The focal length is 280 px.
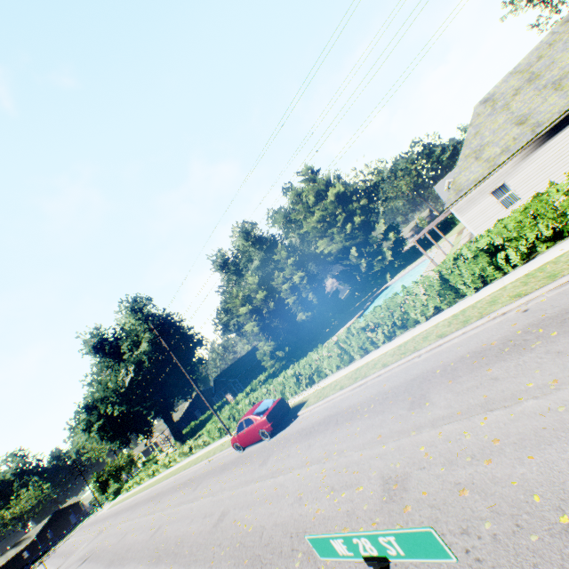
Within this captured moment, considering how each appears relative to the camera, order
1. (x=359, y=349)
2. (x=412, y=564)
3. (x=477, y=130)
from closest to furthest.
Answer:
(x=412, y=564) → (x=359, y=349) → (x=477, y=130)

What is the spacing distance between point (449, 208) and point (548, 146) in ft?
18.0

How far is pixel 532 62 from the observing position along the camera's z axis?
1798 cm

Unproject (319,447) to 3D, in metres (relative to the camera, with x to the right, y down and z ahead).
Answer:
(1.19, 5.54, 9.66)

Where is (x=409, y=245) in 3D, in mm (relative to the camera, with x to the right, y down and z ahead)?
(28759, -8904, 65500)

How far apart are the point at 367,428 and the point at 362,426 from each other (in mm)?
411

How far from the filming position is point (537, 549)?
10.5ft

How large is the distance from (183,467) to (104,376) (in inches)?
957

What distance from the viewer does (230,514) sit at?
1012 centimetres

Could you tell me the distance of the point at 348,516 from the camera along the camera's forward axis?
228 inches

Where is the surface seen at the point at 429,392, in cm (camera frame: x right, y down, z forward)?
(394, 292, 770)

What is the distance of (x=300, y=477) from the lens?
345 inches

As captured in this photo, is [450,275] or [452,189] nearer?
[450,275]

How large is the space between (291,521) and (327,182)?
48.3 m

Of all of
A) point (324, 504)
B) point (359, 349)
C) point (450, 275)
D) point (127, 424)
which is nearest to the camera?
point (324, 504)

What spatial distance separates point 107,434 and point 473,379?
46.6 metres

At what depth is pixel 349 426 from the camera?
944 cm

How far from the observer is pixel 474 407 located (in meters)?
5.94

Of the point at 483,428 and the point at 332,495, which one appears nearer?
the point at 483,428

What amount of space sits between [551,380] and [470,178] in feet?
57.1

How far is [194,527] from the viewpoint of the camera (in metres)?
11.6

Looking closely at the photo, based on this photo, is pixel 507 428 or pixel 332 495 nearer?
pixel 507 428

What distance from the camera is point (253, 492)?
1030 centimetres
